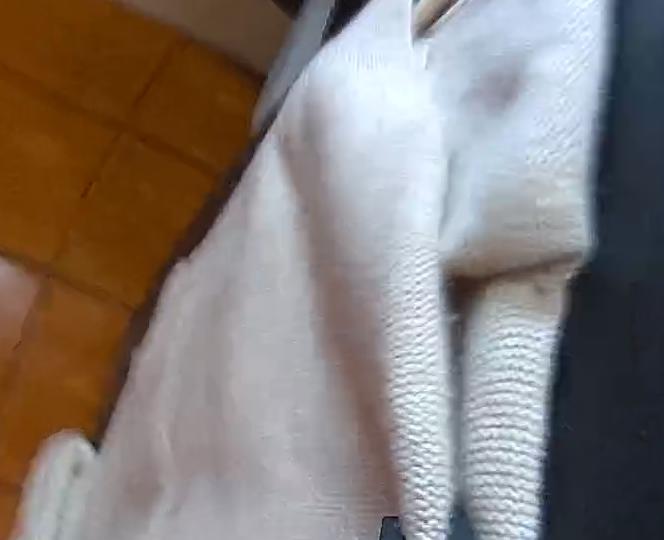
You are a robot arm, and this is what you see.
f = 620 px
**how far is the spot at pixel (221, 43) from the spot at pixel (20, 487) in real life**
111.0 cm

**What is the distance between the camera and the spot at pixel (3, 516)?**
87.0 cm

**Estimate the camera's range to the spot at pixel (202, 112).**
140.2 cm

**Could you figure out which of the spot at pixel (221, 43) and the spot at pixel (165, 258) is farther away?**
the spot at pixel (221, 43)

**The spot at pixel (20, 487) — depth?**
90.5 cm

**How far away does the spot at pixel (26, 477) sit from the point where this was shot?**
91.8 cm

**For this image, determine the depth of the spot at pixel (50, 113).**
119.6 cm

